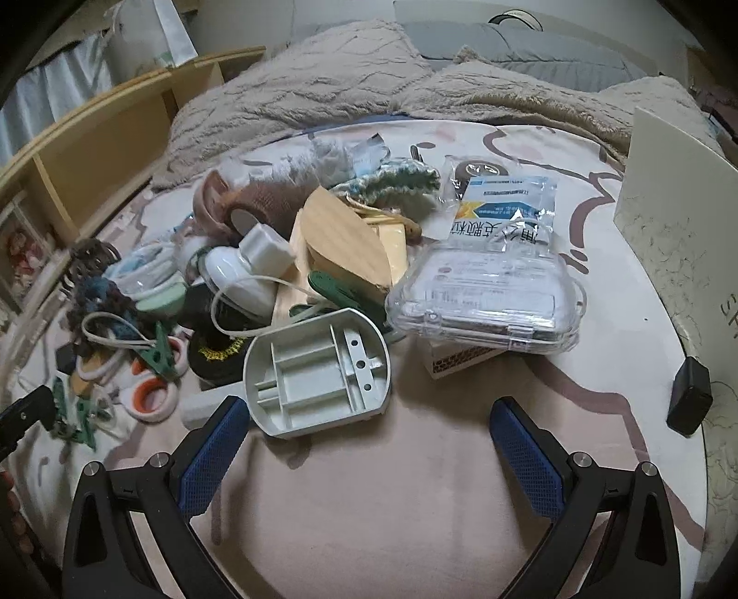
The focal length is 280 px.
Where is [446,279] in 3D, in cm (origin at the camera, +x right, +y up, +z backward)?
(3.0, 1.5, -11.0)

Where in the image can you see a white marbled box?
[669, 221]

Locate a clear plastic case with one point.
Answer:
(485, 300)

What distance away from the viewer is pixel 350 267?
12.7 cm

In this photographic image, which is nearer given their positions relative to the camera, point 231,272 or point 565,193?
point 231,272

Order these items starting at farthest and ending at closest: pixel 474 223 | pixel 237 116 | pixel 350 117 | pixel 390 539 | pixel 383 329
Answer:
pixel 350 117 → pixel 237 116 → pixel 474 223 → pixel 383 329 → pixel 390 539

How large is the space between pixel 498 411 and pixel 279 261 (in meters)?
0.124

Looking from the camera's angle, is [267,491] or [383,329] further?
[383,329]

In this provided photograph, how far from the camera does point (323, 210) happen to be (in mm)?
152

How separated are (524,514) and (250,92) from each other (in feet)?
2.280

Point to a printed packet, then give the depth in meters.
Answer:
[503, 212], 0.153 meters

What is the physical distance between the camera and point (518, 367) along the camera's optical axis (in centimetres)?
12.0

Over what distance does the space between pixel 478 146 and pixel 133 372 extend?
0.410 metres

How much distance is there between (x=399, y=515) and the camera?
0.089 metres

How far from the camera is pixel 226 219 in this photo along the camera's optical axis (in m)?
0.159

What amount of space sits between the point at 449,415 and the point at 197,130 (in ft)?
1.899

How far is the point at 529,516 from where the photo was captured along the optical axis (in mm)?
77

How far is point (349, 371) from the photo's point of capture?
0.116 m

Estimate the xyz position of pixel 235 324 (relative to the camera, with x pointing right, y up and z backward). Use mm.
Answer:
(-70, -3, -135)

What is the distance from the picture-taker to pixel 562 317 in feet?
0.262
